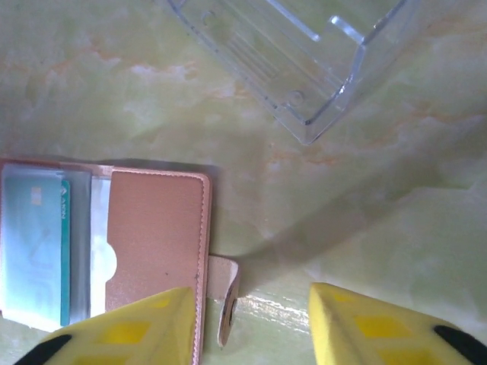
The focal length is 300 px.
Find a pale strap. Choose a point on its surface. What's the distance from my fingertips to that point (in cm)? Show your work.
Where the fingertips would meet: pixel (251, 298), depth ≈ 9.3 cm
Pale strap: pixel (224, 273), depth ≈ 14.9 cm
Ahead = object depth - fingertip depth = 14.9 - 9.3 = 5.6 cm
Right of the fingertips ≈ -1.3 cm
Down from the fingertips ≈ 0.9 cm
Total distance = sqrt(ahead^2 + right^2 + down^2) = sqrt(5.6^2 + (-1.3)^2 + 0.9^2) = 5.8 cm
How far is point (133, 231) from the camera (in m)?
0.16
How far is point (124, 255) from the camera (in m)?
0.16
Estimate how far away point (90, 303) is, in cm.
17.1
